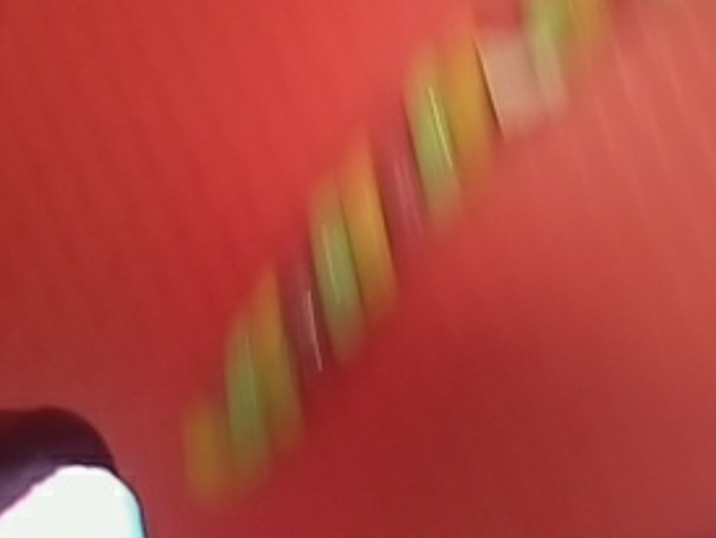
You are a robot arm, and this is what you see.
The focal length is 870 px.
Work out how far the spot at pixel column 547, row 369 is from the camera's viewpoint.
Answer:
Its depth is about 18.0 centimetres.
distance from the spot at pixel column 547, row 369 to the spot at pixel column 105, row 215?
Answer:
Around 10.0 centimetres, point to point.
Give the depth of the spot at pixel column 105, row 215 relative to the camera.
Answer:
Its depth is about 19.1 centimetres.
